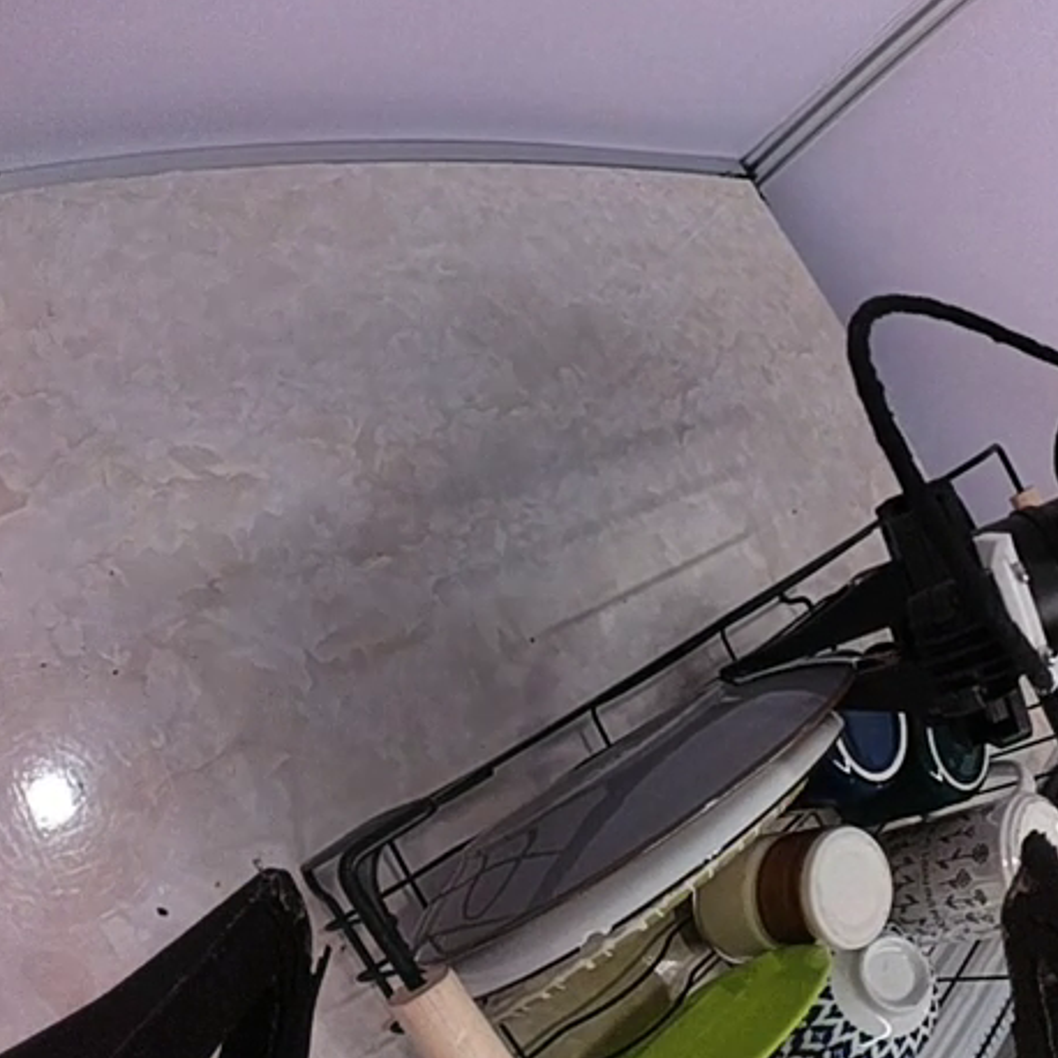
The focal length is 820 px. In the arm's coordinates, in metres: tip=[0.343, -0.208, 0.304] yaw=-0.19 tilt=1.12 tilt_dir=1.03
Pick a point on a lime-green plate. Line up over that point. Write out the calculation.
Lime-green plate: pixel (747, 1012)
Going straight down, the gripper lands at: (256, 922)
Gap right in the image ≈ 0.209 m
Gap up in the image ≈ -0.032 m
Image right, in the arm's axes = (cos(yaw), sin(yaw)) = (cos(-0.19), sin(-0.19)) = (0.982, -0.189)
Image up, in the arm's axes = (-sin(yaw), cos(yaw)) = (0.189, 0.982)
Move = gap right * image right + gap up * image up = 0.209 * (0.982, -0.189) + (-0.032) * (0.189, 0.982) = (0.199, -0.071) m
Target = tip + move = (0.343, -0.208) + (0.199, -0.071) = (0.542, -0.279) m
Length of the move = sqrt(0.199^2 + (-0.071)^2) = 0.211 m
Lined up already (within 0.02 m)? 0.211 >= 0.02, so no
